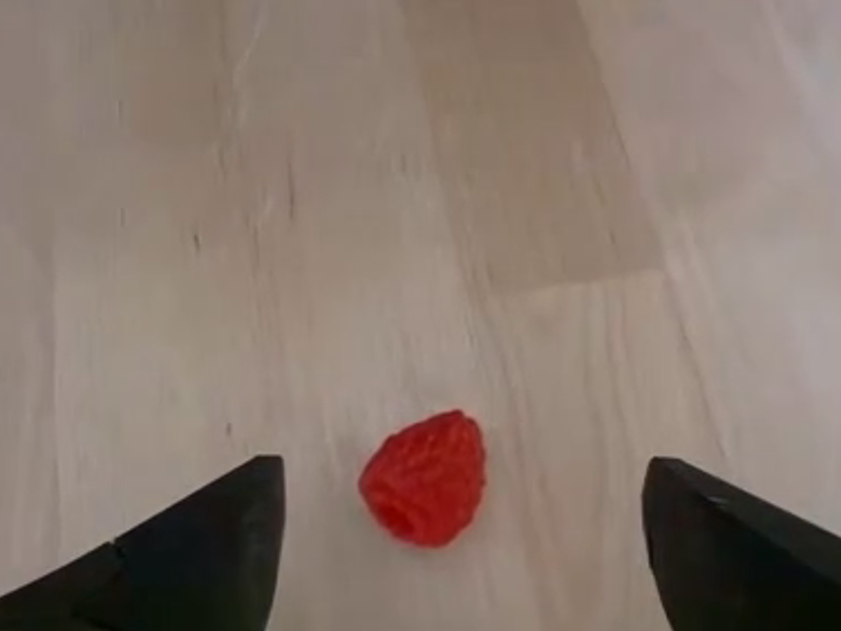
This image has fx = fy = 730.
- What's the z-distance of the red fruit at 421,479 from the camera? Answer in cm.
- About 13.3 cm.
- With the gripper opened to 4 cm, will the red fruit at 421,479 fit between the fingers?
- yes
